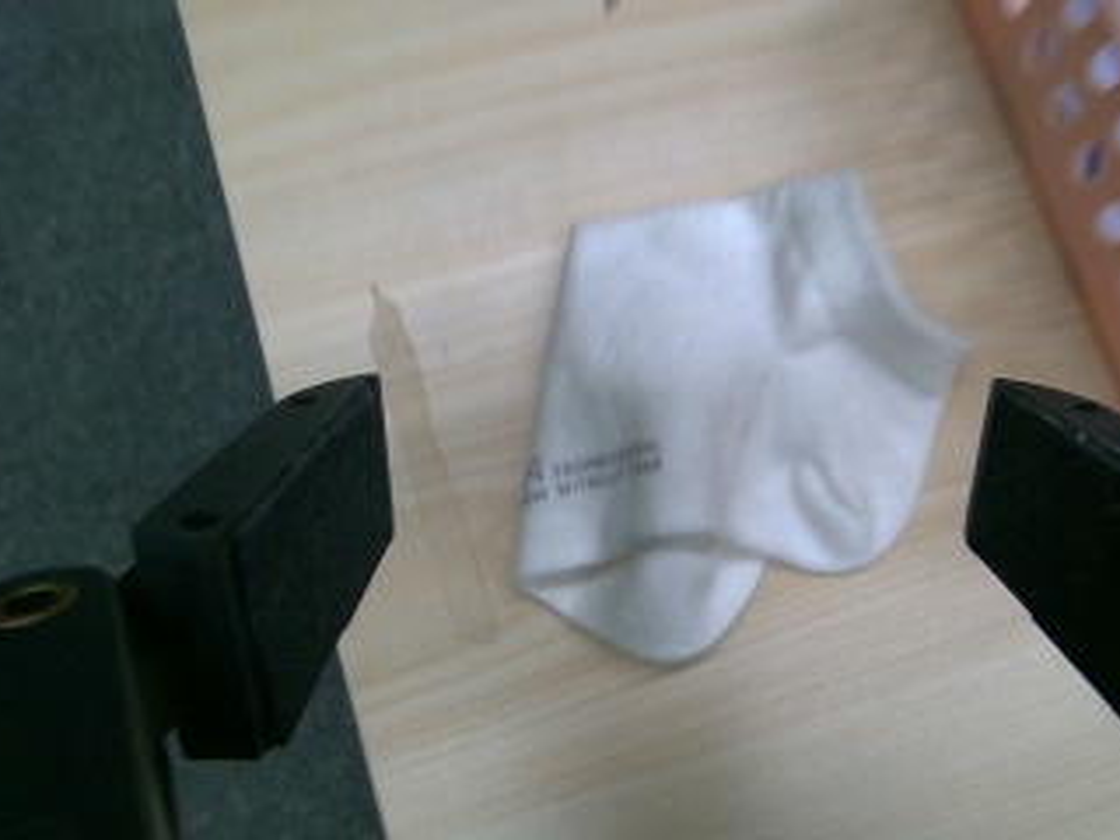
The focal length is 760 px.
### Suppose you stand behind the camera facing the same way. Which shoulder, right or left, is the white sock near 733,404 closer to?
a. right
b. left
a. right

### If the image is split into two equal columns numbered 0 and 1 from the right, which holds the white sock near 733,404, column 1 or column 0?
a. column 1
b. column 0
b. column 0

